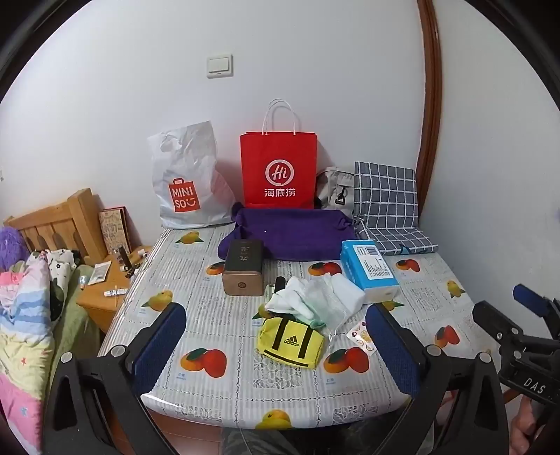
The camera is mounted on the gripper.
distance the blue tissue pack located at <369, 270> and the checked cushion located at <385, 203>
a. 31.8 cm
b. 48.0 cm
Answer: a
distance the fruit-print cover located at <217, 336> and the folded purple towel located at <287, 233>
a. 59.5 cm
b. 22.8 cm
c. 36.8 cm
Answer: c
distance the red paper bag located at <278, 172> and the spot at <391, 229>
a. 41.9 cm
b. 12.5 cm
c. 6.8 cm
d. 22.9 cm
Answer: a
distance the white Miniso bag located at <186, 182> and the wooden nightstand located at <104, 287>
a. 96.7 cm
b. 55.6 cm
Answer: b
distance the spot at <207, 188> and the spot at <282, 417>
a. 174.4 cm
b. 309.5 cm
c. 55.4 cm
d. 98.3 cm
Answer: c
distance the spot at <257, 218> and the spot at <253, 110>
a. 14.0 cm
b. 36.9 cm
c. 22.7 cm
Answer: b
